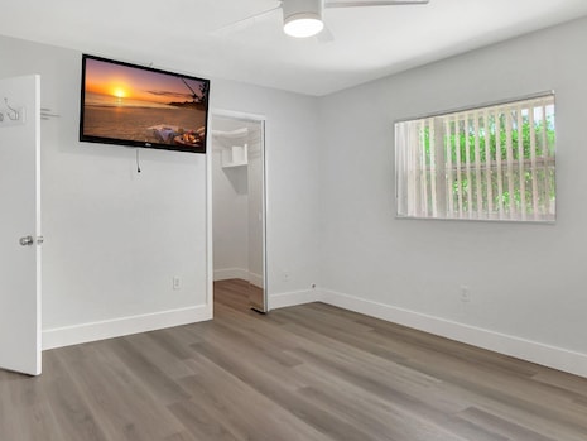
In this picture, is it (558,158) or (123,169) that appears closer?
(558,158)

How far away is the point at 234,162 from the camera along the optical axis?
6.69 meters

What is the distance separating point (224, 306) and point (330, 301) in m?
1.31

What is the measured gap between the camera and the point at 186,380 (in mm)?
2962

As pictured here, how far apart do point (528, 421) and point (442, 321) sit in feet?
5.12

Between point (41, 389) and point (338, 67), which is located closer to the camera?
point (41, 389)

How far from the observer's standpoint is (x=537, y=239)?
3.25m

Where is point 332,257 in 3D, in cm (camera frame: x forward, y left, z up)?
(522, -49, -45)

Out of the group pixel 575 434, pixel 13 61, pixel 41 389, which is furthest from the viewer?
pixel 13 61

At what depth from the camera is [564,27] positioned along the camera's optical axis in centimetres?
302

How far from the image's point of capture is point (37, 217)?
10.1ft

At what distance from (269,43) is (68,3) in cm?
150

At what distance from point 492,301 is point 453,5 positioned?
7.74 ft

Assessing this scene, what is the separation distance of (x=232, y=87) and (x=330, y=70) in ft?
3.68

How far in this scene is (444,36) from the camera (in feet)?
10.8

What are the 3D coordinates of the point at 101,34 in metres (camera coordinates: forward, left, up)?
(3.30, 1.54, 1.50)

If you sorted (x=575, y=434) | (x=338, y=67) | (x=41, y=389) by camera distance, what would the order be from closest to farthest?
(x=575, y=434) < (x=41, y=389) < (x=338, y=67)

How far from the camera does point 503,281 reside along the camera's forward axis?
3.48 m

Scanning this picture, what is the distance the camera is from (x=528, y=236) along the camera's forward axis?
330 cm

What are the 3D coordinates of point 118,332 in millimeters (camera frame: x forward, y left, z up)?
(3928, 1632, -1040)

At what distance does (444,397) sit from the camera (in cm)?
271

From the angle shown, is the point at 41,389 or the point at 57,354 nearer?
the point at 41,389

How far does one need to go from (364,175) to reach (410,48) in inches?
61.1
